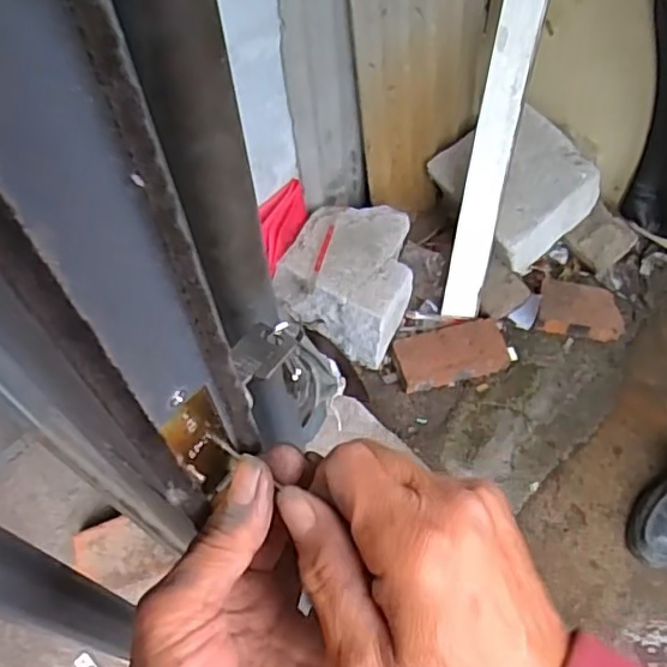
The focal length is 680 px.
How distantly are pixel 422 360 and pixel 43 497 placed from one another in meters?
0.699

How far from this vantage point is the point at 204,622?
0.751 feet

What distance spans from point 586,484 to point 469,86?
744 mm

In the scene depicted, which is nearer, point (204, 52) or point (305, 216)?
point (204, 52)

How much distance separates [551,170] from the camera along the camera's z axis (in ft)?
3.993

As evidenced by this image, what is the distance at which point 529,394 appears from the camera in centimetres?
129.7

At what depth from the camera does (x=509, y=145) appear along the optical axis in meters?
1.168

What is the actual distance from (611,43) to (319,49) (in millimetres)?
524

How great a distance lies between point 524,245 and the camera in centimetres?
125.4

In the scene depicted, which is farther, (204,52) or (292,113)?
(292,113)

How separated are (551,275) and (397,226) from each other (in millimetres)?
363

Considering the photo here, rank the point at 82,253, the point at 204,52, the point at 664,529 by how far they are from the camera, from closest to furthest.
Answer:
the point at 82,253 < the point at 204,52 < the point at 664,529

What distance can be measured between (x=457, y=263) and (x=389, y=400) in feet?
0.938

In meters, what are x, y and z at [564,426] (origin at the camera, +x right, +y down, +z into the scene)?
(0.428, 0.172, 1.267)

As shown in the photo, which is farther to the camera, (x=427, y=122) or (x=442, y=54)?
(x=427, y=122)

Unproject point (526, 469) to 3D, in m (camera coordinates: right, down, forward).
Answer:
(0.347, 0.245, 1.231)

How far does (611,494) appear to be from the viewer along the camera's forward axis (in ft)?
3.976

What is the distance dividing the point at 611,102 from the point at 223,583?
4.090ft

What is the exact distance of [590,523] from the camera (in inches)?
47.11

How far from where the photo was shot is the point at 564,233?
1.337 m

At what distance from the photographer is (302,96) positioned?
110.1cm

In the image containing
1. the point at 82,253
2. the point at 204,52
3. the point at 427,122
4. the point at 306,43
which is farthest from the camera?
the point at 427,122

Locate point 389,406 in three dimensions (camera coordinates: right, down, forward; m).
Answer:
(0.105, 0.137, 1.288)
